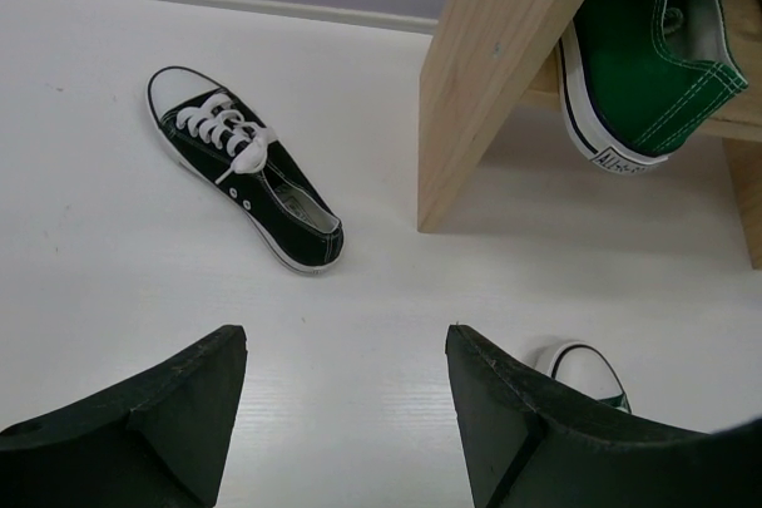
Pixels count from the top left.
The shelf board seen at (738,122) lies roughly 12.7 in from the fingertips.
Counting only the direction the gripper points, the green shoe seen at (646,63) is ahead of the jaw tips by 6.6 in.
The black shoe seen at (212,134) sits 16.5 in from the camera.
To line the gripper up with the black shoe seen at (212,134), it needs to move 4.9 in to the left.
